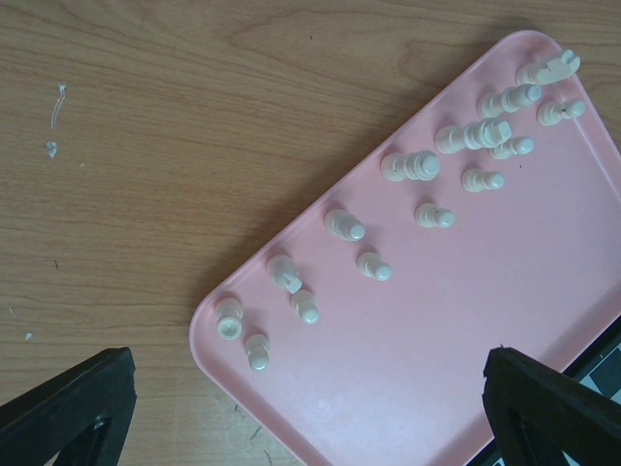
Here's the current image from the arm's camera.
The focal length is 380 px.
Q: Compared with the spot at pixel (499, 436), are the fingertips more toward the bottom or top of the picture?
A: The fingertips are closer to the top edge than the spot at pixel (499, 436).
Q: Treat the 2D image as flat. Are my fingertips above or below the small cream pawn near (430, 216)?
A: In the 2D image, the fingertips are below the small cream pawn near (430, 216).
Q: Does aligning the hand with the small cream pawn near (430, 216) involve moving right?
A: yes
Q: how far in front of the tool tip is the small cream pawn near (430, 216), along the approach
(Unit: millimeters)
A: About 152 millimeters along the axis.
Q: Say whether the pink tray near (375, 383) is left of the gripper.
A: no
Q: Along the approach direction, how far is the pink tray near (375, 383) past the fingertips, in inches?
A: 4.9 inches or so.
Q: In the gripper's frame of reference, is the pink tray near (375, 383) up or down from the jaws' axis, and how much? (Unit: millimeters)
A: Move the gripper 134 millimeters down.
